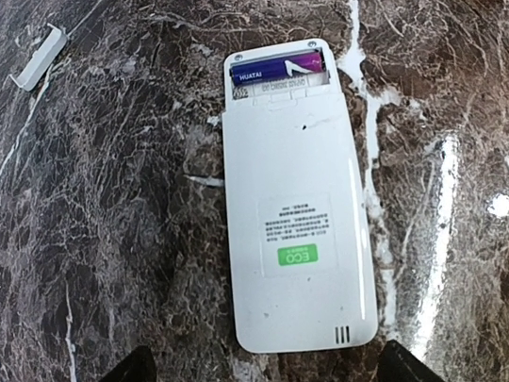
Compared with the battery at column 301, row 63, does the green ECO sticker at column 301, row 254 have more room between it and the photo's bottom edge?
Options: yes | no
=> no
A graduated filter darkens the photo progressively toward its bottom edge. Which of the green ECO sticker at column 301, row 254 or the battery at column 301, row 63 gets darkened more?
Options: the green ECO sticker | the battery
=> the green ECO sticker
